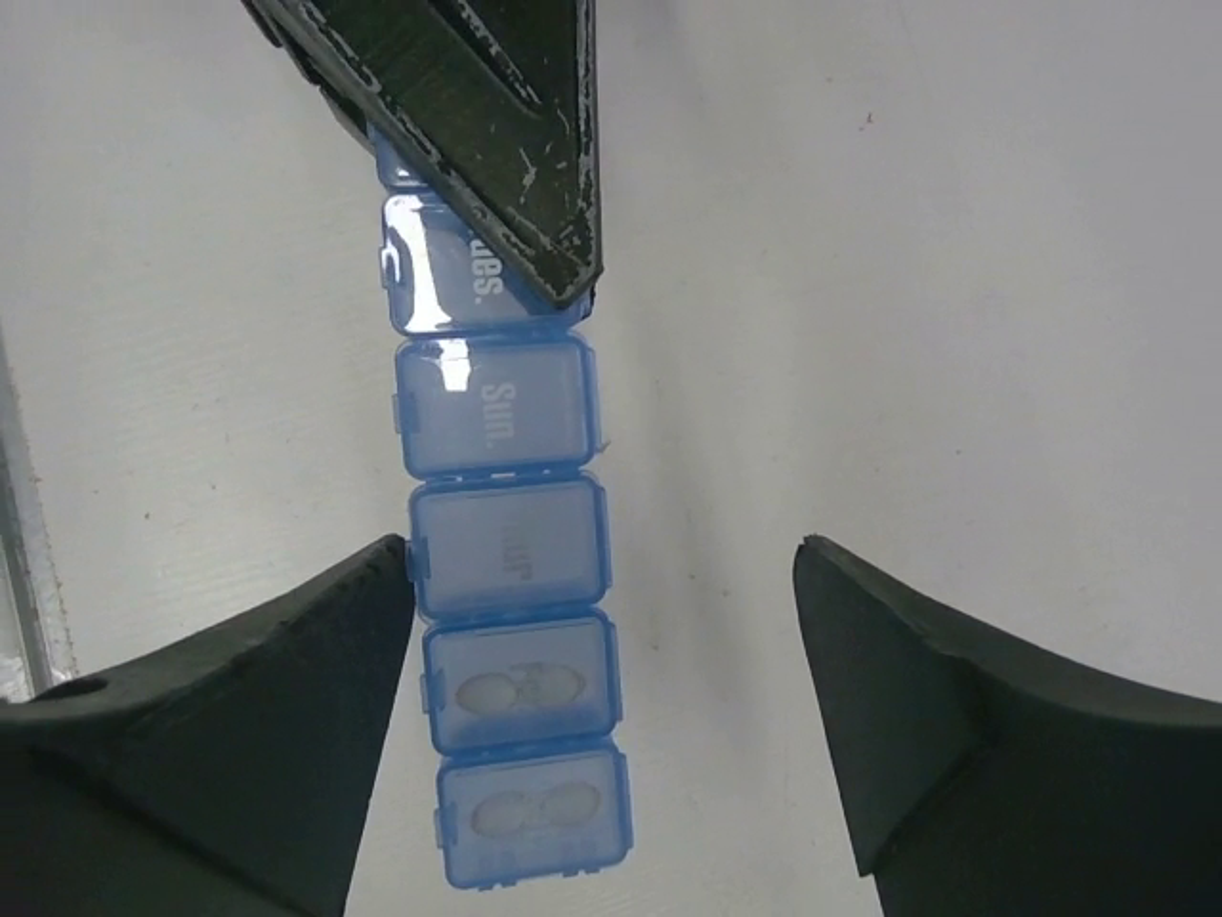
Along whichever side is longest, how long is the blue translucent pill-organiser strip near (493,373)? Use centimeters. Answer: 13.0 cm.
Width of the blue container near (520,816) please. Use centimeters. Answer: 2.5 cm.
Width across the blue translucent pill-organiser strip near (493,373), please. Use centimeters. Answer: 4.0 cm.
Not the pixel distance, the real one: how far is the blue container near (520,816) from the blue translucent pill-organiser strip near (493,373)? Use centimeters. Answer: 9.1 cm.
